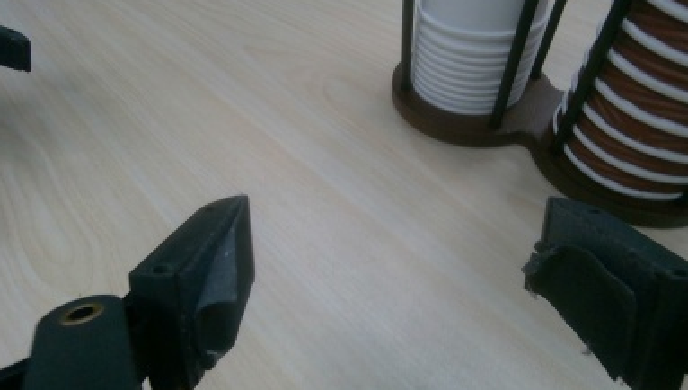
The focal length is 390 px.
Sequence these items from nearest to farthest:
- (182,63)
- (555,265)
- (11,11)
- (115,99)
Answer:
(555,265), (115,99), (182,63), (11,11)

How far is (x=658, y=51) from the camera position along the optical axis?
0.491 ft

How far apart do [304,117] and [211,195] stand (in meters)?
0.083

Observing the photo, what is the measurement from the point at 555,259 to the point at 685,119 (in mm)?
129

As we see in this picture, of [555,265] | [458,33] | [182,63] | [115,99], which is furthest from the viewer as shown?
[182,63]

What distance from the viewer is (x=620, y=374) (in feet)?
0.230

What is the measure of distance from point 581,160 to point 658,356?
6.52 inches

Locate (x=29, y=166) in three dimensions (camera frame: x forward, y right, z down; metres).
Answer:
(0.249, -0.196, -0.018)

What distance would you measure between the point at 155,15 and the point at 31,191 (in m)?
0.223

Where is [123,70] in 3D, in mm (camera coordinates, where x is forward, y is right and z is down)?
(317, -177, -99)

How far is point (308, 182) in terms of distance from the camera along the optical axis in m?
0.229

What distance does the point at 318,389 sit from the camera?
0.157 m

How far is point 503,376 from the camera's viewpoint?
155 millimetres

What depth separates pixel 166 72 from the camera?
0.313 m

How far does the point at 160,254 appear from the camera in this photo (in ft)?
0.235

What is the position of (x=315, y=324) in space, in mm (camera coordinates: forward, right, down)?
(174, -13, 57)

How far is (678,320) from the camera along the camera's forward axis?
0.206 ft

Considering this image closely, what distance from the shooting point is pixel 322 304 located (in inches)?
7.10

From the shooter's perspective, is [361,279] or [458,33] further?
[458,33]

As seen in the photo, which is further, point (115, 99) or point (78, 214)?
point (115, 99)

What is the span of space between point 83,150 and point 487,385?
10.61 inches

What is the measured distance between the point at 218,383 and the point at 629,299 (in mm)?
150
